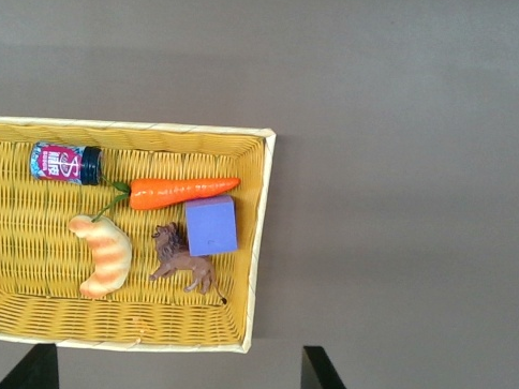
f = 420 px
Where does the yellow basket seen at [253, 247] sit laterally compared with the fingertips in cm?
The side-to-side move that centers the gripper on the yellow basket seen at [253, 247] is 6.4 cm right.
What is the distance between the camera and the yellow basket seen at [253, 247] in cm?
From the lens, the yellow basket seen at [253, 247] is about 50.2 cm away.
